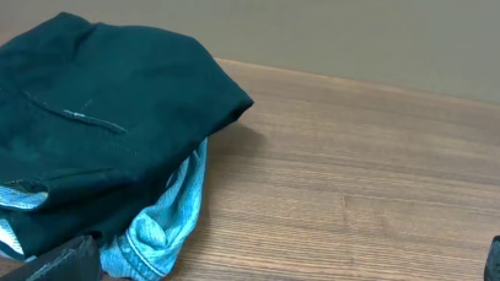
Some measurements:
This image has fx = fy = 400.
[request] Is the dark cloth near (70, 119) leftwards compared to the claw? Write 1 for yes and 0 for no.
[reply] 1
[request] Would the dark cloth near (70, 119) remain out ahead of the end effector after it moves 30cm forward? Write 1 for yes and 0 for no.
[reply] 0
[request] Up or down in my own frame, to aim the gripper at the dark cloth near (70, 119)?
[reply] down
